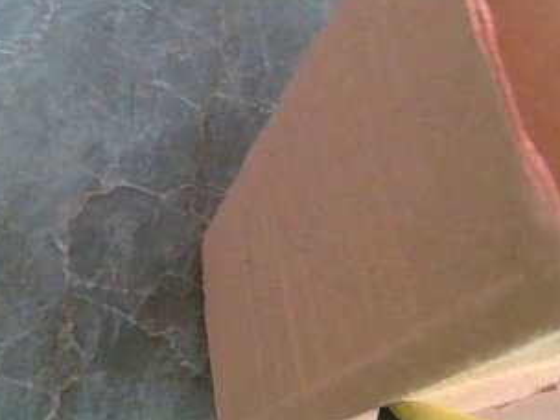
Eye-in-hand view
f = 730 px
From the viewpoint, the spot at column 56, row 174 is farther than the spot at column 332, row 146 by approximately 4.0 centimetres.
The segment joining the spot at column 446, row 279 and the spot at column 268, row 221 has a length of 4.6 centimetres.
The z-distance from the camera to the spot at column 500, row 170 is 6.5 centimetres.
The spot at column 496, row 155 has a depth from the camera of 6.5 centimetres.
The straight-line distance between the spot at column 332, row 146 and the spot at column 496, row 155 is 3.1 centimetres.
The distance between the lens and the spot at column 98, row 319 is 13.4 centimetres.
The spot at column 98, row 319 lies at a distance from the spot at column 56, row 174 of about 2.9 centimetres.
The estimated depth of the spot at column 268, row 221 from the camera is 11.5 centimetres.
